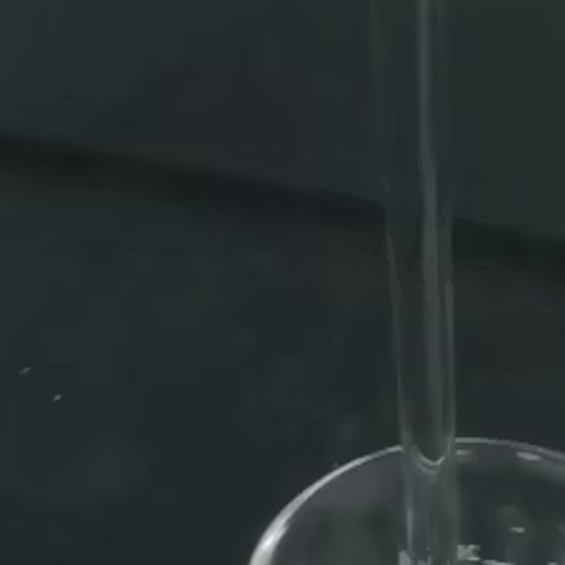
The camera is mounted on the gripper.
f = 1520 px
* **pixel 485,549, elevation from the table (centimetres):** 7
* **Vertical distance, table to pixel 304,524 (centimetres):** 9
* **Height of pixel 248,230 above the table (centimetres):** 0
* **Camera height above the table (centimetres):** 28
